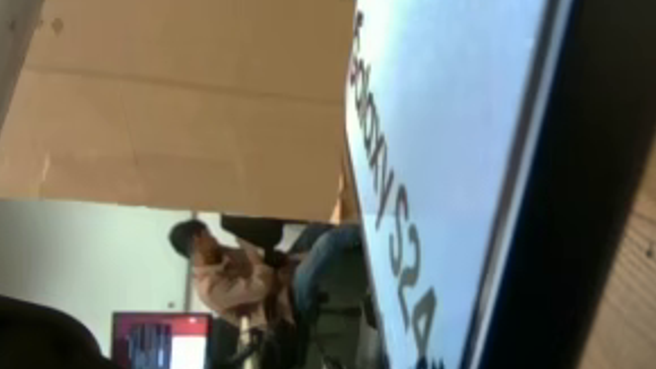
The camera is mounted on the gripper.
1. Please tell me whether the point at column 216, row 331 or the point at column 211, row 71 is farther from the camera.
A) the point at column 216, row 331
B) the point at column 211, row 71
A) the point at column 216, row 331
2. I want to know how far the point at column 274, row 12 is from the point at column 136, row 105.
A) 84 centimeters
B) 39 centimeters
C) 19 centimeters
C) 19 centimeters
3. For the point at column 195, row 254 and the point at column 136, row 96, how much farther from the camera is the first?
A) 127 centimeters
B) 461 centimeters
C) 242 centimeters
C) 242 centimeters
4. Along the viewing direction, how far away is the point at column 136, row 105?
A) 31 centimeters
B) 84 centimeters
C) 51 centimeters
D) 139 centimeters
B) 84 centimeters
